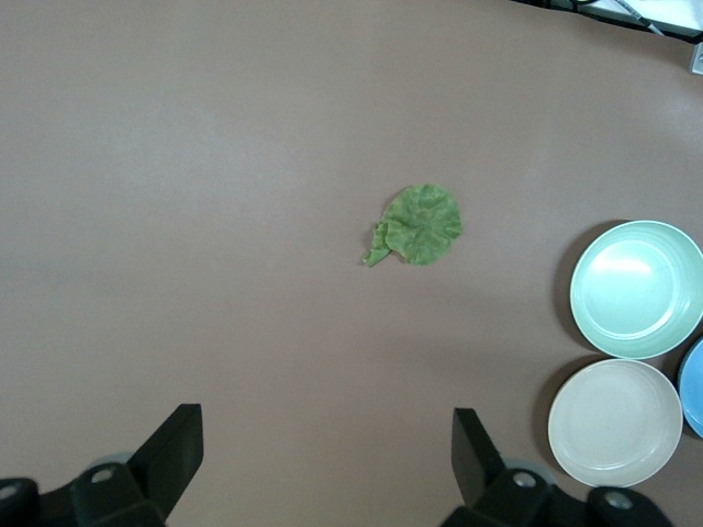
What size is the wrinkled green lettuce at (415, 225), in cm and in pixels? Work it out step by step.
Physical size ≈ 12.0 cm
Edges: (377, 226), (462, 224)
Size in pixels = sqrt((462 - 377)^2 + (226 - 224)^2) = 85 px
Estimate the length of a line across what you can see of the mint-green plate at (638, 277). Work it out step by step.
Physical size ≈ 19.7 cm
Edges: (636, 221), (636, 358)
Size in pixels = 358 - 221 = 137 px
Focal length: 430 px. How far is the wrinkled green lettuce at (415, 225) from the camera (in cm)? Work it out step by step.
Distance from the camera = focal length * physical size / size in pixels = 430 * 12.0 / 85 = 60.7 cm
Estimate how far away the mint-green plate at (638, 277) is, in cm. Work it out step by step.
Distance from the camera = focal length * physical size / size in pixels = 430 * 19.7 / 137 = 61.8 cm
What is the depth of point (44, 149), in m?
0.586
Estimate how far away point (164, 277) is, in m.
0.607
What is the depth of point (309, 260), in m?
0.609
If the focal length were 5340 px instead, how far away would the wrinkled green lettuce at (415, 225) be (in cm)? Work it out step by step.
Distance from the camera = focal length * physical size / size in pixels = 5340 * 12.0 / 85 = 753.9 cm
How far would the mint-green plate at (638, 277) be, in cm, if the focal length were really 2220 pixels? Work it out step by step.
Distance from the camera = focal length * physical size / size in pixels = 2220 * 19.7 / 137 = 319.2 cm
